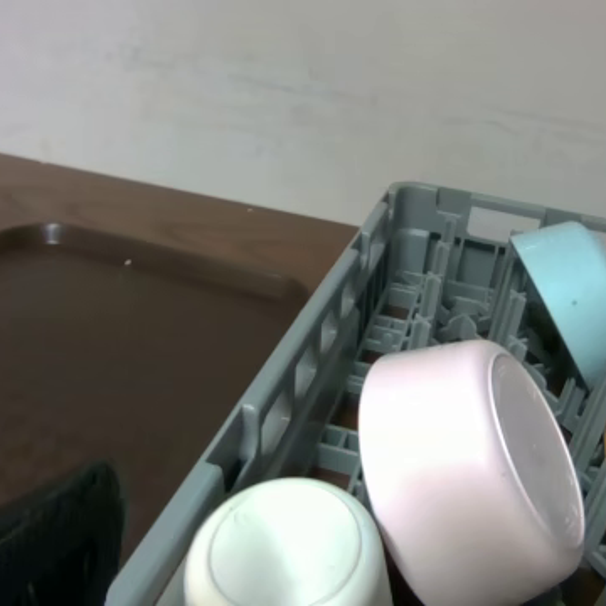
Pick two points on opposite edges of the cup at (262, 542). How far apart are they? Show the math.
Actual size ≈ 5.7 cm
Opposite edges: (192, 542), (381, 542)
Size in pixels = 381 − 192 = 189 px
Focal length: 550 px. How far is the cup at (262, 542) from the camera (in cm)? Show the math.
Distance from the camera = focal length × actual size / size in pixels = 550 × 5.7 / 189 = 16.6 cm
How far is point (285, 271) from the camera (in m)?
0.51
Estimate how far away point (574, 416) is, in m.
0.37
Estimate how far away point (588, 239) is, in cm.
34.8
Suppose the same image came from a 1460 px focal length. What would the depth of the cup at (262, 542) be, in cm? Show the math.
Distance from the camera = focal length × actual size / size in pixels = 1460 × 5.7 / 189 = 44.0 cm
